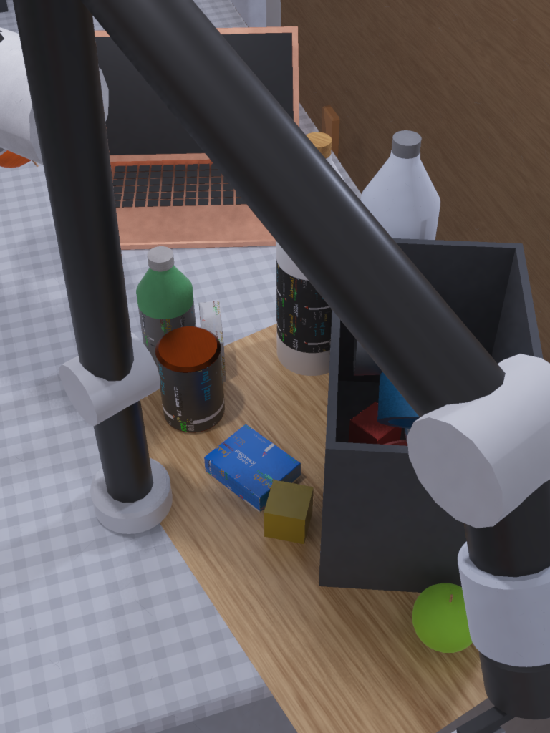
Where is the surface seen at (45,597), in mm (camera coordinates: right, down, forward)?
(-234, 235, 955)

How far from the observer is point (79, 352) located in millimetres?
849

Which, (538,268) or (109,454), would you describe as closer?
(109,454)

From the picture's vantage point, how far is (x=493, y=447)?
0.457m

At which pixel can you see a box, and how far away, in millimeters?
[251,466], 1039 millimeters

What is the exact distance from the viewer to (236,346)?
1211 mm

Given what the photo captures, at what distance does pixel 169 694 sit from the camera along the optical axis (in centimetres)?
88.1

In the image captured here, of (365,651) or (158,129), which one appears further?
(158,129)

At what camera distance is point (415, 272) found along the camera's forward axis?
49.8cm

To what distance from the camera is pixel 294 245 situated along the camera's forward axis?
19.91 inches

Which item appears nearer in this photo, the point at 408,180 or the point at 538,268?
the point at 408,180

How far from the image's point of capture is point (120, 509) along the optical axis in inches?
38.91

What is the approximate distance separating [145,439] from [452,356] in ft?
1.738

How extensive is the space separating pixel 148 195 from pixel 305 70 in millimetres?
1067

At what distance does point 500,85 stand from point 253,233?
46.1 cm

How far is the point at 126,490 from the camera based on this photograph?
3.214ft

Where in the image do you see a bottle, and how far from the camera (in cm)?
[163,298], 108.1 cm

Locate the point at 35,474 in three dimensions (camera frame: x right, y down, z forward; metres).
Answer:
(-0.273, 0.123, 1.066)

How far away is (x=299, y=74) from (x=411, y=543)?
175.8 cm
